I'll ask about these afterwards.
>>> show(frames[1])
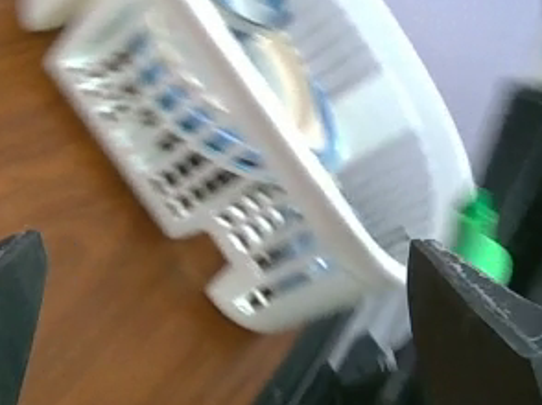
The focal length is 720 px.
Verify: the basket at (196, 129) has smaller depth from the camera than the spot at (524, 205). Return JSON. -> {"answer": false}
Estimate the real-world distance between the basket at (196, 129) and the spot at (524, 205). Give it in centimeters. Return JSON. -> {"answer_cm": 30.5}
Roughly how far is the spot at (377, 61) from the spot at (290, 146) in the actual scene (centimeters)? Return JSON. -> {"answer_cm": 31.0}
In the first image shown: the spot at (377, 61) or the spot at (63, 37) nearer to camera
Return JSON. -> {"answer": "spot at (63, 37)"}
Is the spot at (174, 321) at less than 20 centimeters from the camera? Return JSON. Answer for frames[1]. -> {"answer": false}
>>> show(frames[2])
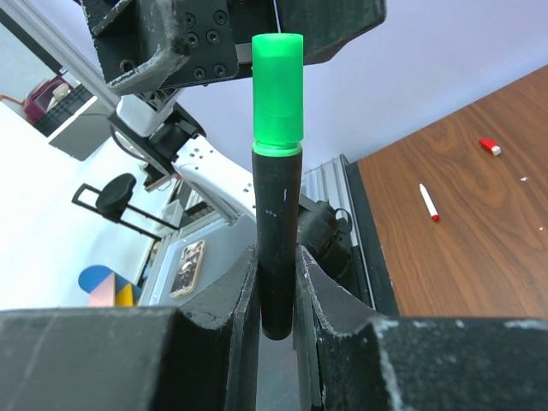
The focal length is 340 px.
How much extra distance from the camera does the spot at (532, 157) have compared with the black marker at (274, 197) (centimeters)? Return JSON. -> {"answer_cm": 37.1}
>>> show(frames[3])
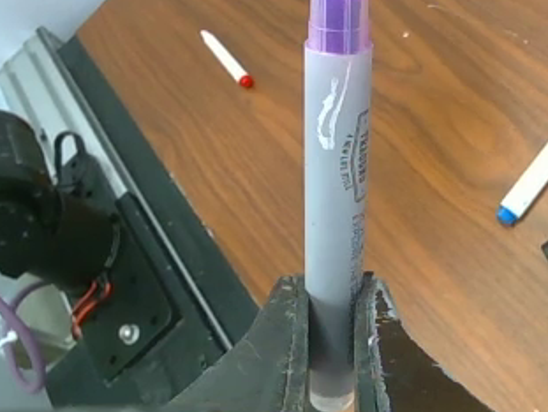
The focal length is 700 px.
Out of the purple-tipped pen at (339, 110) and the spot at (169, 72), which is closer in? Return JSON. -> {"answer": "purple-tipped pen at (339, 110)"}
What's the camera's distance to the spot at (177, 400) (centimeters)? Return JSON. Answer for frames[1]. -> {"answer_cm": 50.5}
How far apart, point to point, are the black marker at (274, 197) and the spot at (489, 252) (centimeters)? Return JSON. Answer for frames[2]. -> {"answer_cm": 42.2}
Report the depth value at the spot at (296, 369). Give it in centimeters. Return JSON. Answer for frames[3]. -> {"answer_cm": 9.4}
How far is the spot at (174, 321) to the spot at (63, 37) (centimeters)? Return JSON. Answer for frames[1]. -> {"answer_cm": 24.4}
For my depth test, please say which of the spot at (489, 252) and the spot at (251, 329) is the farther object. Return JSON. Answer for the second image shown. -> {"answer": "spot at (489, 252)"}
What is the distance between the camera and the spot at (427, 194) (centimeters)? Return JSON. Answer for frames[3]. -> {"answer_cm": 41.5}
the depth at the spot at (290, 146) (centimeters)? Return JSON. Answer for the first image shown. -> {"answer_cm": 45.3}
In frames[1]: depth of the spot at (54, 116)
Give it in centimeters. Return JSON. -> {"answer_cm": 53.5}
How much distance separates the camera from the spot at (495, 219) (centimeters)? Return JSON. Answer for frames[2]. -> {"answer_cm": 44.9}
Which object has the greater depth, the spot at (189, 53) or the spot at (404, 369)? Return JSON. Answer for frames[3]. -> {"answer": "spot at (189, 53)"}
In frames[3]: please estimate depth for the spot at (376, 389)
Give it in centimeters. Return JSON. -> {"answer_cm": 8.5}
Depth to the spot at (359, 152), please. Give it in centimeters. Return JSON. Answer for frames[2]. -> {"answer_cm": 74.6}
